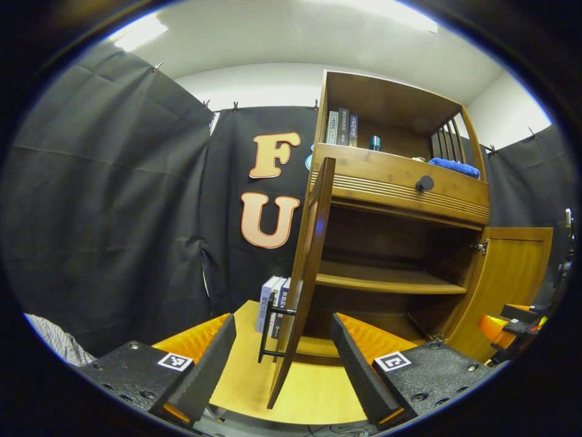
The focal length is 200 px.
> What distance separates the spot at (231, 144) from the camera?
a: 0.729 meters
b: 1.033 meters
b: 1.033 meters
> Can you tell how far the spot at (277, 208) is from the camera?
a: 0.249 meters
b: 0.966 meters
c: 0.127 meters
d: 0.491 meters
b: 0.966 meters
> Compute the depth of the spot at (276, 164) in camera coordinates.
a: 0.292 meters
b: 1.790 meters
c: 0.978 meters
d: 0.535 meters
c: 0.978 meters
